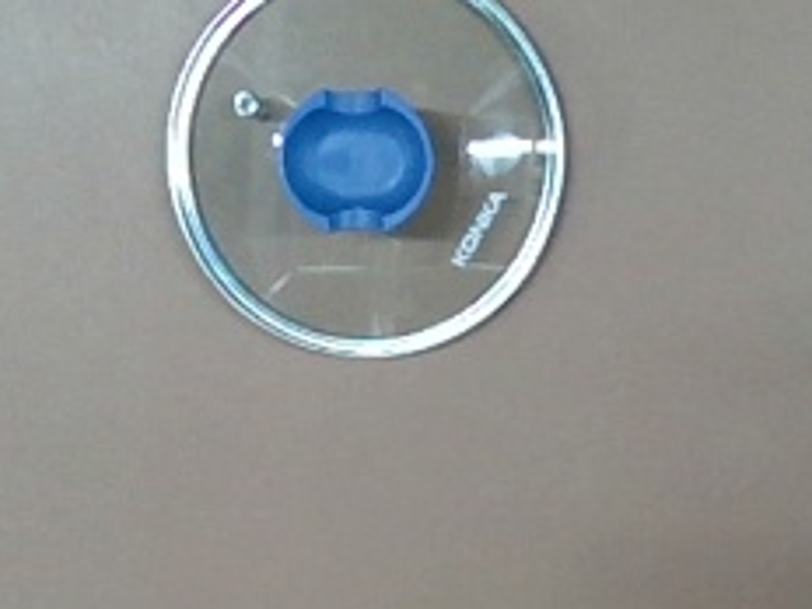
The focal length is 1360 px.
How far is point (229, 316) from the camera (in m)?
0.61
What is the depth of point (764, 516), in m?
0.62
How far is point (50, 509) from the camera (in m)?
0.64
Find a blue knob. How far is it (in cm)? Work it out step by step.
Location: (355, 145)
Edges: (281, 159), (432, 159)
Span in pixels = 432 - 281 = 151 px
True span ≈ 6.0 cm
Distance = focal length × true span / span in pixels = 1360 × 6.0 / 151 = 54.0 cm
